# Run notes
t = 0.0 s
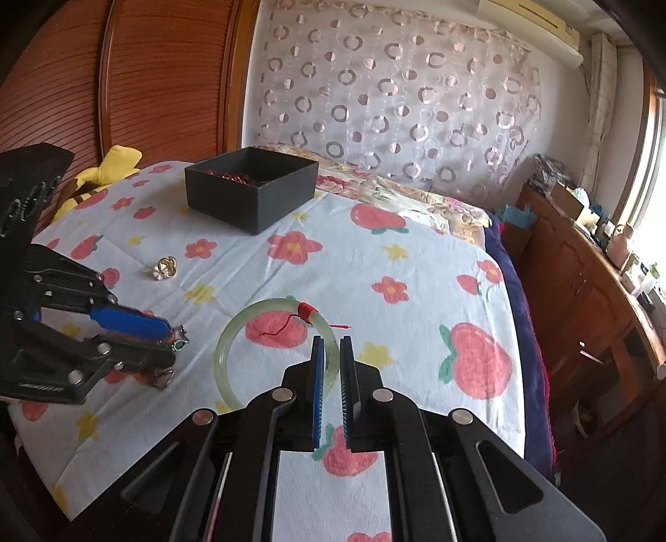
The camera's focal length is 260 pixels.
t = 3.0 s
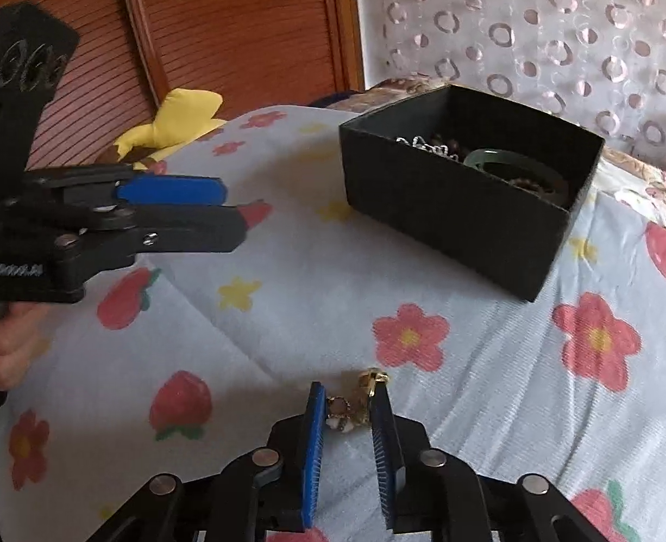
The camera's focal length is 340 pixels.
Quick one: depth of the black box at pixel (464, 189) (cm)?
13.8 centimetres.

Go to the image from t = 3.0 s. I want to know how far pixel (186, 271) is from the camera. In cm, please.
19.6 centimetres.

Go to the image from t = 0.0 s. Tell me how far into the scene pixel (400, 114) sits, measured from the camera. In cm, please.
161.2 centimetres.

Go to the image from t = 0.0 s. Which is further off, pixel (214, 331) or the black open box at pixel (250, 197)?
The black open box at pixel (250, 197).

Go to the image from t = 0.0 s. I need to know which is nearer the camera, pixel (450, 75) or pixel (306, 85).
Pixel (450, 75).

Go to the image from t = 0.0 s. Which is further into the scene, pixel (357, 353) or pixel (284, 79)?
Pixel (284, 79).

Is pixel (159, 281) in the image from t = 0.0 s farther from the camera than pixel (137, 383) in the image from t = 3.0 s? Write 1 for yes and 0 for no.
1

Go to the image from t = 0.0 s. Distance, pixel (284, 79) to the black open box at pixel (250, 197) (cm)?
215.6 centimetres.

